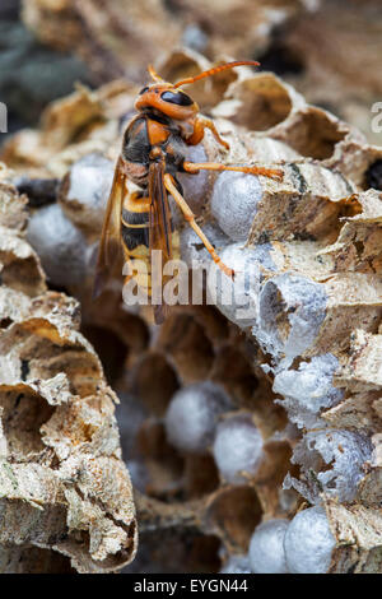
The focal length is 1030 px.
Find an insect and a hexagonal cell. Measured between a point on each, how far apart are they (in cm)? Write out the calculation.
Insect: at (158, 177), depth: about 11.1 cm
Hexagonal cell: at (257, 102), depth: about 12.8 cm
Gap across the image: about 1.6 cm
Depth gap = 12.8 - 11.1 = 1.7 cm
Straight-line distance = sqrt(gap across the image^2 + depth gap^2) = sqrt(1.6^2 + 1.7^2) = 2.3 cm
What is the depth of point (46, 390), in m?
0.10
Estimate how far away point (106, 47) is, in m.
0.16
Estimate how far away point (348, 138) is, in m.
0.12
